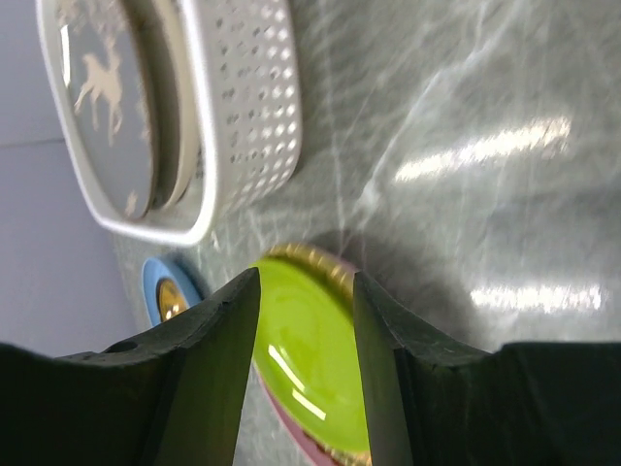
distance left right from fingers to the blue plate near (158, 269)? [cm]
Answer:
Close to 21.4 cm to the left.
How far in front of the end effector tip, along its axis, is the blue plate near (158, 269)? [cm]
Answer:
The blue plate near (158, 269) is 20.9 cm ahead.
